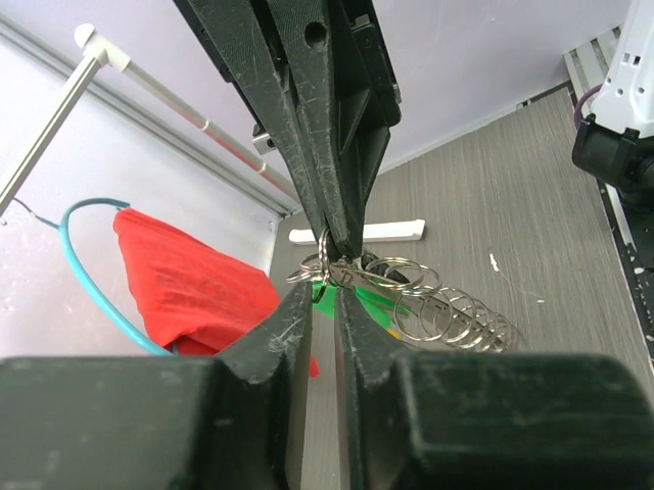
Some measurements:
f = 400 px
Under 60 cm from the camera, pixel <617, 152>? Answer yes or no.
Yes.
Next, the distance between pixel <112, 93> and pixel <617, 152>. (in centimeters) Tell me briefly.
approx 87.3 cm
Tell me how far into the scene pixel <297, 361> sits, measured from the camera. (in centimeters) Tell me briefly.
Depth: 9.0 cm.
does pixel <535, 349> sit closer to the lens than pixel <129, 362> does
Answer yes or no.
No.
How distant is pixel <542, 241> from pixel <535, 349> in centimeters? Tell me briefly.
They're about 15.3 cm apart.
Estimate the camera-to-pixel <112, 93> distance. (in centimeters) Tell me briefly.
Roughly 81.4 cm from the viewpoint.
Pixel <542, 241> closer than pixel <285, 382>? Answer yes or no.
No.
